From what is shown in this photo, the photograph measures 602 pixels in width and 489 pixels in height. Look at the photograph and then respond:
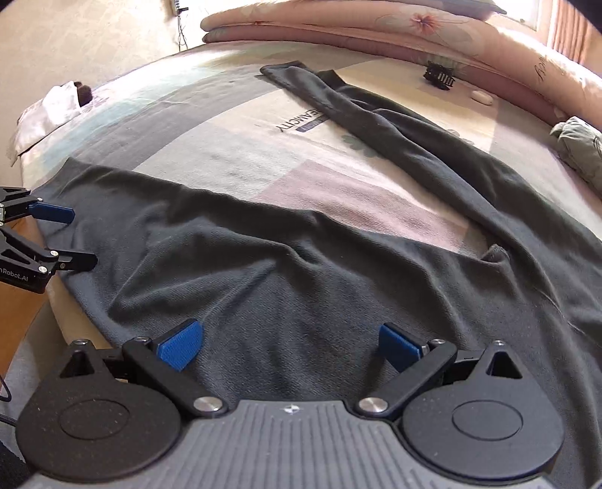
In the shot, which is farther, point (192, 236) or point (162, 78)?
point (162, 78)

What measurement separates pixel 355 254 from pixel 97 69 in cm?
177.4

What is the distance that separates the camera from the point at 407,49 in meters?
0.581

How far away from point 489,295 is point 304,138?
0.255 metres

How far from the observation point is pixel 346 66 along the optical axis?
0.520 m

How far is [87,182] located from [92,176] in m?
0.011

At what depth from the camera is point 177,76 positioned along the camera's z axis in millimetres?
569

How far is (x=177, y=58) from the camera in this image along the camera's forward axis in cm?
79.2

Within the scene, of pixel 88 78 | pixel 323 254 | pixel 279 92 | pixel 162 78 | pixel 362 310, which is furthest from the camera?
pixel 88 78

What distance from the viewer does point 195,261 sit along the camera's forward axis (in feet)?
0.629

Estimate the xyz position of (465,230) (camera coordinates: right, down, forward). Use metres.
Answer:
(0.151, -0.024, 0.207)

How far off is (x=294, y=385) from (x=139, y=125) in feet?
1.498

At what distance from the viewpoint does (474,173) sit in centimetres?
23.6

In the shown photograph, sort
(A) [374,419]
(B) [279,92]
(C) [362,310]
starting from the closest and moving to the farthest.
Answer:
(A) [374,419]
(C) [362,310]
(B) [279,92]

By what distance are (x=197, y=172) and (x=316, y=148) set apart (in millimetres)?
131

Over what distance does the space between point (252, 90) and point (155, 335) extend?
1.417 ft

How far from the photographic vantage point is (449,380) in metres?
0.079

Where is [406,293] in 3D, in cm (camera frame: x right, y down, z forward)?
(7.3, 2.2, 16.7)

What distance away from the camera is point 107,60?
1035 millimetres

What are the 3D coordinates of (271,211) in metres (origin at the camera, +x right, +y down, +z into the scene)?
(-0.015, -0.035, 0.207)

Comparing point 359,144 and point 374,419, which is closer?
point 374,419

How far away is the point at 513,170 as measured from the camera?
22.7cm

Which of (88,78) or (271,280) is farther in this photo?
(88,78)
